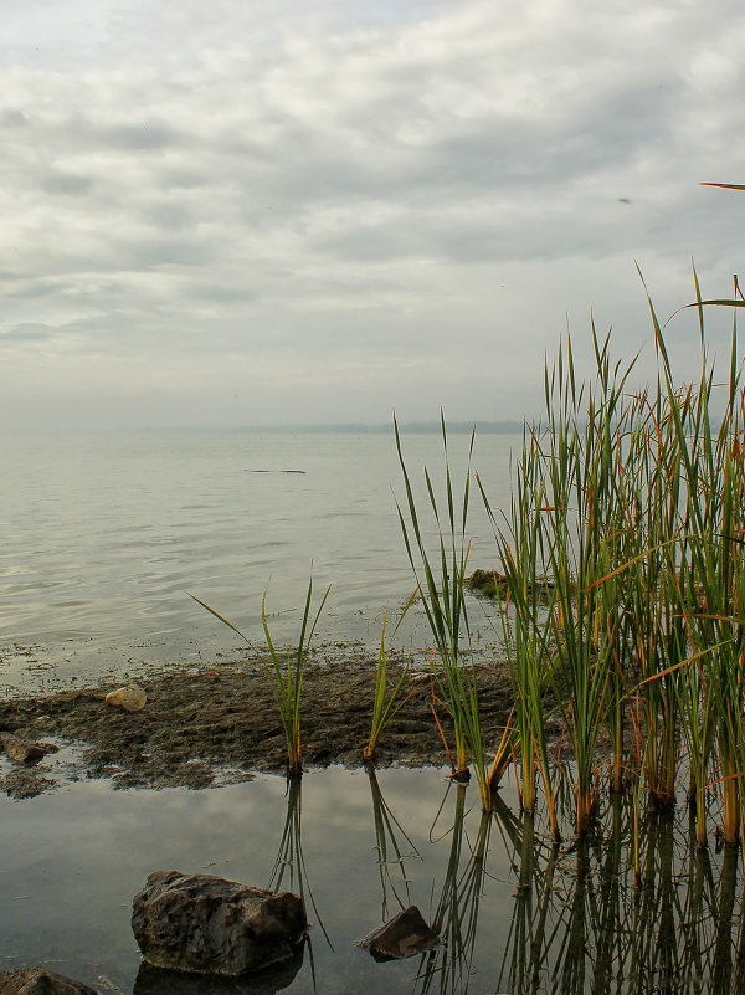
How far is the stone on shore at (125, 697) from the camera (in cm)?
578.5
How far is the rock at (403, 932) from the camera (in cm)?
317.8
